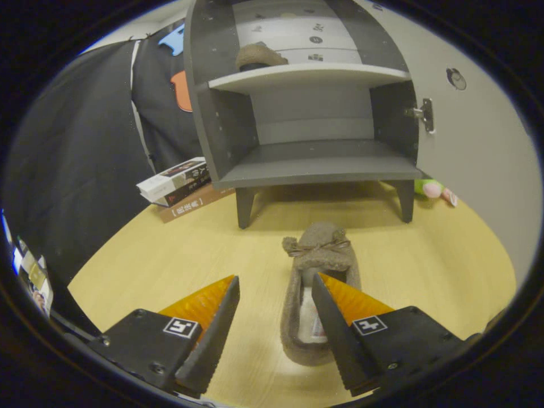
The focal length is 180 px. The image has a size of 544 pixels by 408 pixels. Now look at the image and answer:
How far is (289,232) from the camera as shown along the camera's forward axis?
14.07 inches

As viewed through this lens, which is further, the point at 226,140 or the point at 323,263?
the point at 226,140

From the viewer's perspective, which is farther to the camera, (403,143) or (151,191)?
(151,191)

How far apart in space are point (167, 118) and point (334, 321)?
1.00m

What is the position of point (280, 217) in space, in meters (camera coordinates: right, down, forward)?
(0.020, 0.036, 0.408)

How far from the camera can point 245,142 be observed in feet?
1.47

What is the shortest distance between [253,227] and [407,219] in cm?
33.6

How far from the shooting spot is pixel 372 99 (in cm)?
39.3

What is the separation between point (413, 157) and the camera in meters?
0.28

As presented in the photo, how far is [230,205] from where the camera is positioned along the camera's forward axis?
0.50 m

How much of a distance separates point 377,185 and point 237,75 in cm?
47.5

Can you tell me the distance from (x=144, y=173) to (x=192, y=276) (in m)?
0.84

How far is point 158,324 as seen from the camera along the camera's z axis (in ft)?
0.18

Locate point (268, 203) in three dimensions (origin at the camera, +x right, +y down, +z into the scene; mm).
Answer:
(-8, -1, 474)

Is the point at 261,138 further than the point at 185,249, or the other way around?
the point at 261,138

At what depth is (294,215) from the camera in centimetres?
40.8

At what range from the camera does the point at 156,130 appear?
2.410 feet
